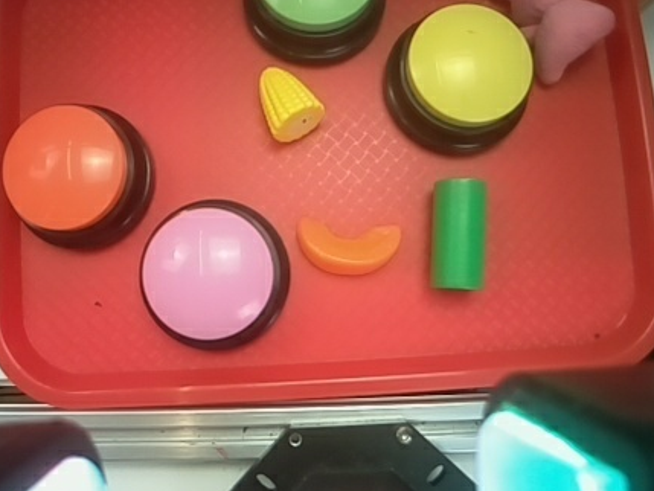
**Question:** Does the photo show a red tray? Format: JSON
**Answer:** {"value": true}

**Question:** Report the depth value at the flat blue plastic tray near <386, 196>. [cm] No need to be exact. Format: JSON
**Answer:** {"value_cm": null}

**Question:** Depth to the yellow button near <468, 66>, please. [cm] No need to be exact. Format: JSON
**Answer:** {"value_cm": 28}

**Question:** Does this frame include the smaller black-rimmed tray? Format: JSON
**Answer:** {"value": false}

